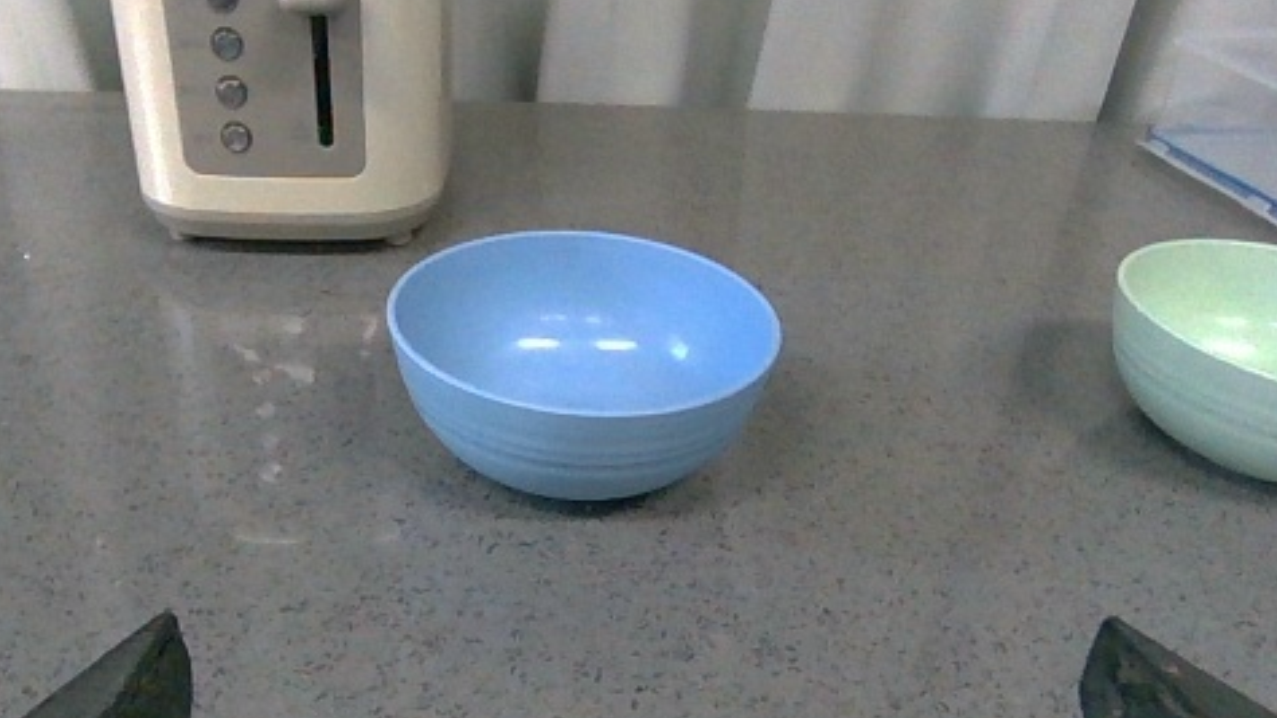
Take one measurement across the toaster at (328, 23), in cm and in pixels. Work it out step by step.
Actual size ≈ 14.7 cm
Opposite edges: (115, 26), (446, 22)
Size in pixels = √((446 − 115)² + (26 − 22)²) = 331 px
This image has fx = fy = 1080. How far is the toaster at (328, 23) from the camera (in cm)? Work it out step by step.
Depth = focal length × actual size ÷ size in pixels = 1080 × 14.7 ÷ 331 = 48.0 cm
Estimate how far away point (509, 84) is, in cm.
78.8
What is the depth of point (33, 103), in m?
0.750
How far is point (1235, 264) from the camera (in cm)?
45.4
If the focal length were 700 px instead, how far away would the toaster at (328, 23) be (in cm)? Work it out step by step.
Depth = focal length × actual size ÷ size in pixels = 700 × 14.7 ÷ 331 = 31.1 cm
